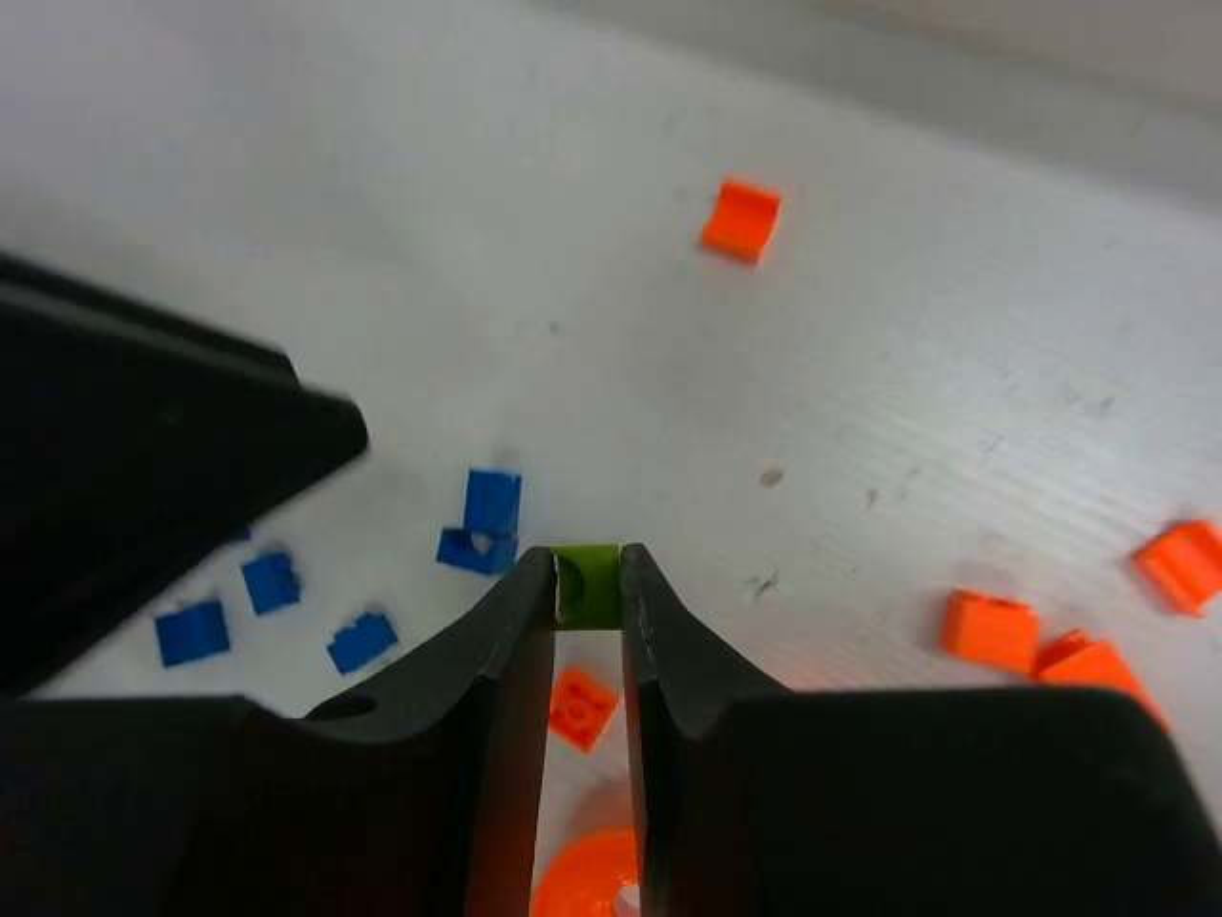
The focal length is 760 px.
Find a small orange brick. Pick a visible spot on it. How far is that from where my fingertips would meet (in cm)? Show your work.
Where the fingertips would meet: pixel (588, 561), depth ~ 14.9 cm
Small orange brick: pixel (990, 631), depth ~ 17.0 cm
Ahead = object depth - fingertip depth = 17.0 - 14.9 = 2.1 cm
Right of the fingertips ~ 9.0 cm
Down from the fingertips ~ 1.9 cm
Distance = sqrt(ahead**2 + right**2 + down**2) = sqrt(2.1**2 + 9.0**2 + 1.9**2) = 9.4 cm
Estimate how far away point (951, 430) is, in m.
0.189
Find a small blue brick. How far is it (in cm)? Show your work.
Location: (193, 635)
Opposite edges: (186, 608), (198, 658)
Apparent size = sqrt((198 - 186)**2 + (658 - 608)**2) = 51 px
Actual size ~ 1.6 cm
Distance = focal length * actual size / apparent size = 760 * 1.6 / 51 = 23.8 cm
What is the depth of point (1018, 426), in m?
0.185
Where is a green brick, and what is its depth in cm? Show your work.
Location: (587, 568)
Opposite edges: (586, 545), (588, 629)
Apparent size = sqrt((588 - 586)**2 + (629 - 545)**2) = 84 px
Actual size ~ 1.6 cm
Distance = focal length * actual size / apparent size = 760 * 1.6 / 84 = 14.5 cm
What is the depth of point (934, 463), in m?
0.189
